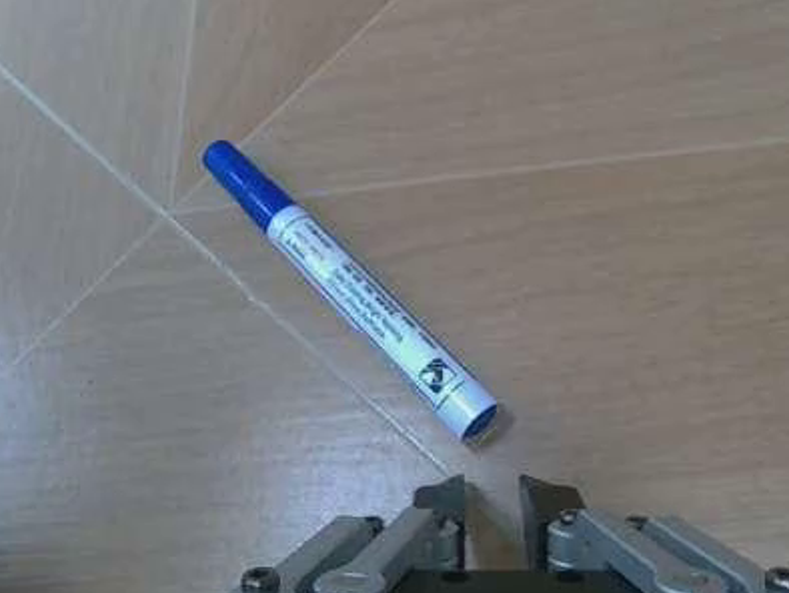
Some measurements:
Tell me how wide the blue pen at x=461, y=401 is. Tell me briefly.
1.6 cm or so.
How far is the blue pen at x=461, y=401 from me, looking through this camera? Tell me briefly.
About 23.2 cm from the camera.
